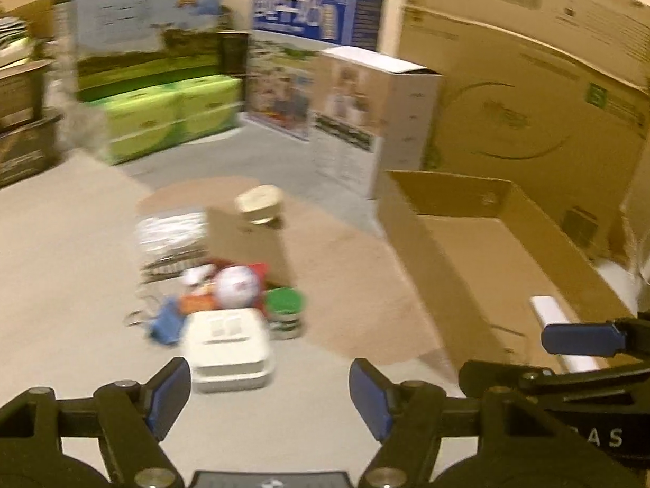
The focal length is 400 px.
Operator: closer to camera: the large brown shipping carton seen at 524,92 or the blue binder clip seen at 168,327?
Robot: blue binder clip
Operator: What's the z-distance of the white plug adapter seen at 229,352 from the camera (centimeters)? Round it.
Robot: 28
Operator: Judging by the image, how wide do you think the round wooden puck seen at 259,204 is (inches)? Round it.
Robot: 2
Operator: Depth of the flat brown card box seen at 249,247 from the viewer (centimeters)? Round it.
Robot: 38
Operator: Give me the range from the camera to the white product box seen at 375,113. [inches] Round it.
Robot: 18
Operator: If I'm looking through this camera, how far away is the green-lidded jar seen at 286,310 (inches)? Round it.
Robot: 12
